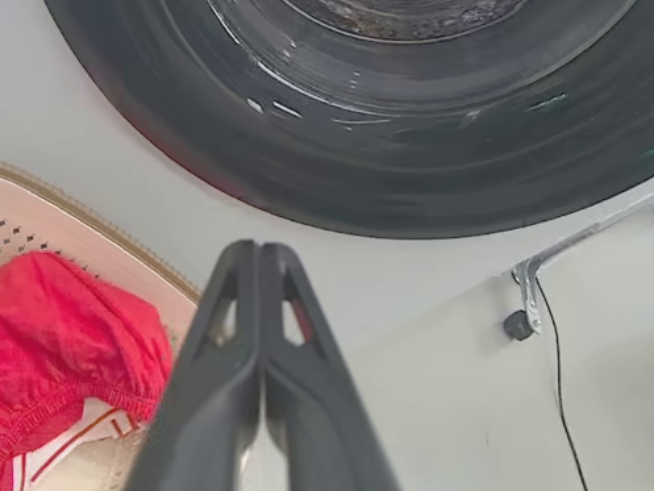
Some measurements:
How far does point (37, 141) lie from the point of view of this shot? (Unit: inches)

20.5in or so.

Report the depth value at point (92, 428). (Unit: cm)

I'd estimate 50.8cm.

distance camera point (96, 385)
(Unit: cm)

That's 47.4cm.

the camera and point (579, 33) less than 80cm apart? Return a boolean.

true

